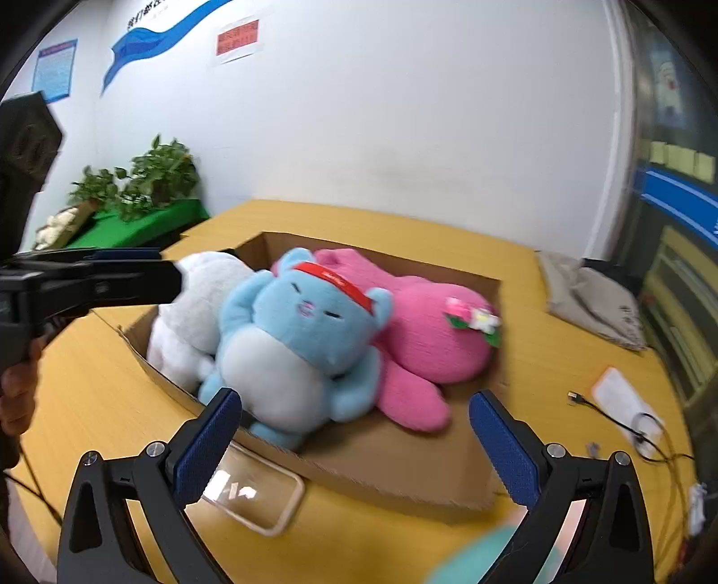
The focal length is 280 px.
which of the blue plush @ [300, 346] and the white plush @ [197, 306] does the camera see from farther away the white plush
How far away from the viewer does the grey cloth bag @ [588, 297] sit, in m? 0.454 m
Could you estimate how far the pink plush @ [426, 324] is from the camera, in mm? 280 mm
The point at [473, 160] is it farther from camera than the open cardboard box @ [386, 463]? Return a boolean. true
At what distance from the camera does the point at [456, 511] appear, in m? 0.160 m
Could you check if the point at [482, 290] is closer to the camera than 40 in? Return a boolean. true
